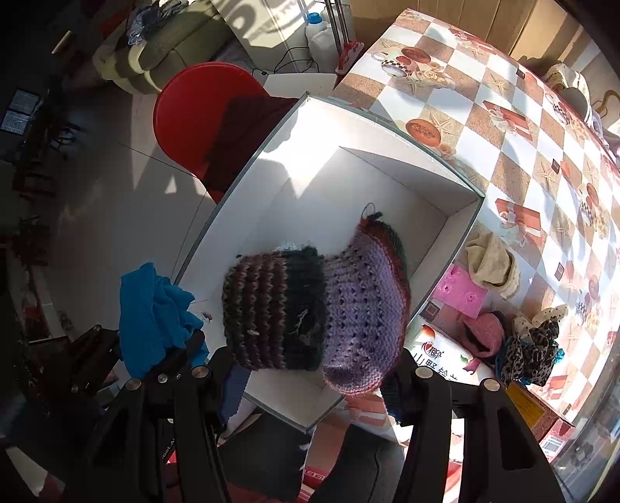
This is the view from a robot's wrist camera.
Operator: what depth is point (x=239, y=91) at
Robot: 498 millimetres
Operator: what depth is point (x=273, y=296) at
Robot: 67 millimetres
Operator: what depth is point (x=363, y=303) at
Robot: 70 millimetres
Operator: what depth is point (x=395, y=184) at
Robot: 277 millimetres
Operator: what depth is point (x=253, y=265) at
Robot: 73 millimetres
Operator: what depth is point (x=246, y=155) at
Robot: 580 millimetres
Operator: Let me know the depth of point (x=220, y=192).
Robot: 617 millimetres
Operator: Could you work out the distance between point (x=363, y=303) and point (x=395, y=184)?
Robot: 252 millimetres
